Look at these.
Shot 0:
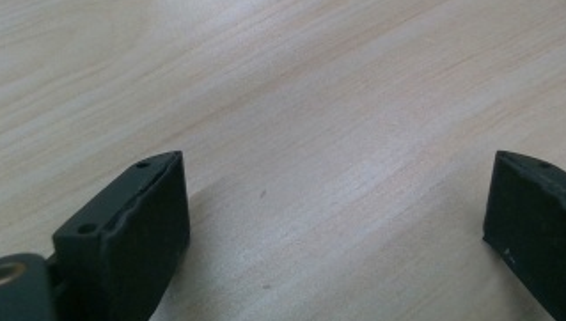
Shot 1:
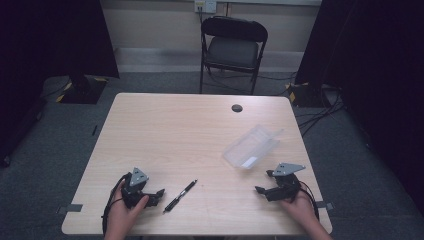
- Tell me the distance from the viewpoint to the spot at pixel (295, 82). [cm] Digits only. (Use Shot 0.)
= 12.8
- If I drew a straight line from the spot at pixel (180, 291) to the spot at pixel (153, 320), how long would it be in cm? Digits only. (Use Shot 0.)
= 0.9
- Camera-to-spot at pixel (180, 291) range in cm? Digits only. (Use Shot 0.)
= 10.0
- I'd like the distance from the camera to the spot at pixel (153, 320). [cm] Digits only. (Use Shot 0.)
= 9.8
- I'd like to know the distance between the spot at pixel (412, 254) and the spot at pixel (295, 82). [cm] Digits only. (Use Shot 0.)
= 6.5
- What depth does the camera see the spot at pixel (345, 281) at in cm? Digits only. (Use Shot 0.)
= 9.9
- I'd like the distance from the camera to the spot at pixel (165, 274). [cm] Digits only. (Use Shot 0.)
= 8.1
